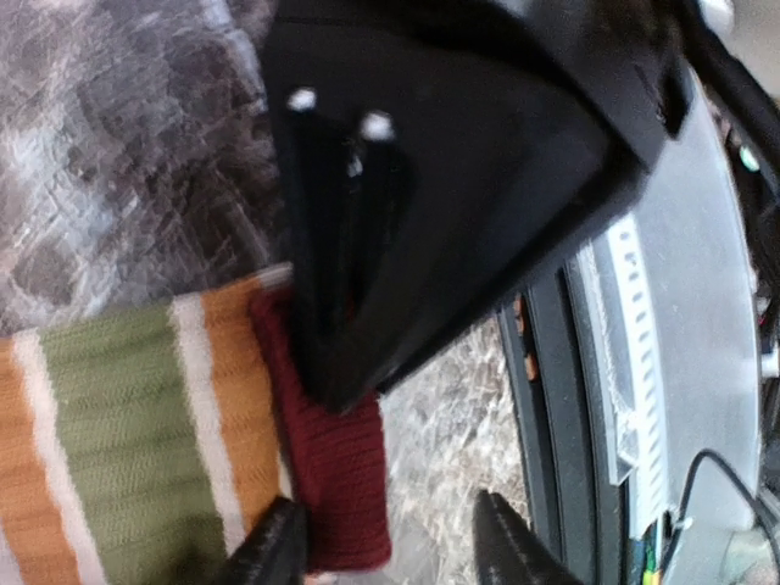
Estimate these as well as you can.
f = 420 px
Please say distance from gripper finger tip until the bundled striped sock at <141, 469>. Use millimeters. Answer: approx. 58 mm
